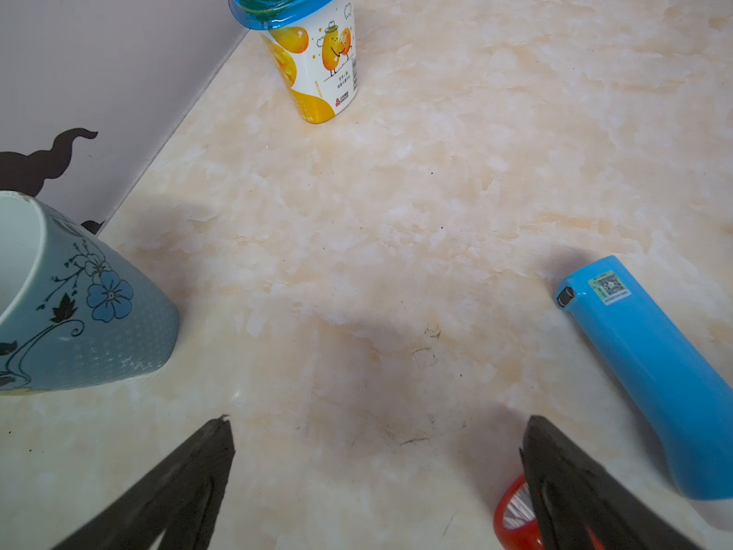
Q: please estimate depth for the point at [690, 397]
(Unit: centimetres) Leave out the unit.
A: 14.1
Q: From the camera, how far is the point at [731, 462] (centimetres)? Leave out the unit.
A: 12.5
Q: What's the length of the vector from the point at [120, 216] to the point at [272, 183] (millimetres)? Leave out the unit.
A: 138
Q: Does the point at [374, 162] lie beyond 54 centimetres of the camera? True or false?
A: False
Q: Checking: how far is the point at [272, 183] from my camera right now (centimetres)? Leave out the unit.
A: 26.2
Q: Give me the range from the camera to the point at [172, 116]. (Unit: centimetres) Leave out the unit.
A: 36.4
